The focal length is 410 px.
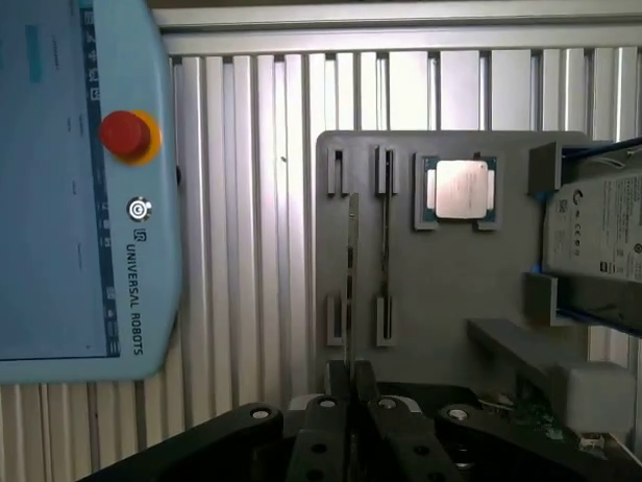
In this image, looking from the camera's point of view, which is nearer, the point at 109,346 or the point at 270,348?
the point at 109,346

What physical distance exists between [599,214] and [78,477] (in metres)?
0.438

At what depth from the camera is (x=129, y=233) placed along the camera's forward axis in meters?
0.285

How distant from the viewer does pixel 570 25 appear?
0.318m

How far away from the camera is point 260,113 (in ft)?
1.064

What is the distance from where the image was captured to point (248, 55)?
321 millimetres

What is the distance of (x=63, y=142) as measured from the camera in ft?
0.939

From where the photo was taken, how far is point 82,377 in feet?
0.957

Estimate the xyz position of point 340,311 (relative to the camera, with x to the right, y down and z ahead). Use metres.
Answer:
(0.015, 0.053, 0.309)

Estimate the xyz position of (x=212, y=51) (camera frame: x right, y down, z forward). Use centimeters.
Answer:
(-8.5, -14.8, 32.1)

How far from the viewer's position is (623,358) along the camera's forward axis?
32.7 cm

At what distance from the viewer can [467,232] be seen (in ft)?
1.030

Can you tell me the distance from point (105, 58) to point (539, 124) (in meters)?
0.323

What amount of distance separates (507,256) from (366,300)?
4.45 inches

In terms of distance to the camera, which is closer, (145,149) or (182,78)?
(145,149)

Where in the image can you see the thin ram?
(352,275)

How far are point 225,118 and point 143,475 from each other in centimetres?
29.1

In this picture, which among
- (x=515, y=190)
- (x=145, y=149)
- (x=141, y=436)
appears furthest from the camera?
(x=141, y=436)

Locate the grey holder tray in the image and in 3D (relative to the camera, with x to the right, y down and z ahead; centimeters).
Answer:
[442,307], at (9.4, 5.1, 31.6)
